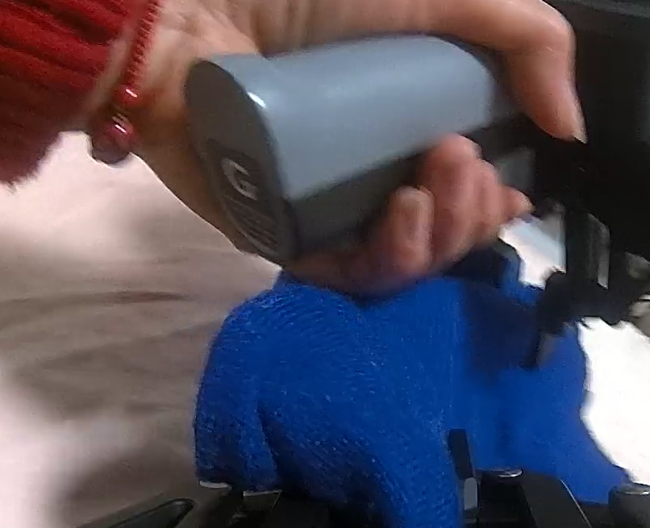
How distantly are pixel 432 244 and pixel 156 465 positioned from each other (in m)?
0.105

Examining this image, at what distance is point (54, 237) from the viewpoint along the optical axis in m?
0.242

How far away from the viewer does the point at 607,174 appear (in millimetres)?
184

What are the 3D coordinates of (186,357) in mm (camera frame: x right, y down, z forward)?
(-53, 35, 224)

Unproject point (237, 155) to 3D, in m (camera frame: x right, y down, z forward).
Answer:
(-0.017, -0.021, 0.112)

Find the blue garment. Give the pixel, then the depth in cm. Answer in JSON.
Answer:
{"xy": [359, 392], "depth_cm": 9.0}

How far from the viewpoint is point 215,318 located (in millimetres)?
257

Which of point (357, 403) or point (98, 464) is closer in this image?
point (357, 403)

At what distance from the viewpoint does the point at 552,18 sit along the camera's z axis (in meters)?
0.137

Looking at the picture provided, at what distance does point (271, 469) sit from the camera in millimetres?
90

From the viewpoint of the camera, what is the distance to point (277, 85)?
0.104 metres

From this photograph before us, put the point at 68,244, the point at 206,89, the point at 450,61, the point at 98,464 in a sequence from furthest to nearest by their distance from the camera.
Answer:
1. the point at 68,244
2. the point at 98,464
3. the point at 450,61
4. the point at 206,89

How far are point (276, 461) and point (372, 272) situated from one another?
0.064 m

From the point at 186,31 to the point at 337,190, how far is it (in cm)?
4.7

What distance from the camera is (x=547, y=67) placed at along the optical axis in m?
0.142

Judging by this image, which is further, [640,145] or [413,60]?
[640,145]

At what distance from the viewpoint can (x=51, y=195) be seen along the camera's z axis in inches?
10.51

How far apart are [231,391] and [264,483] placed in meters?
0.015
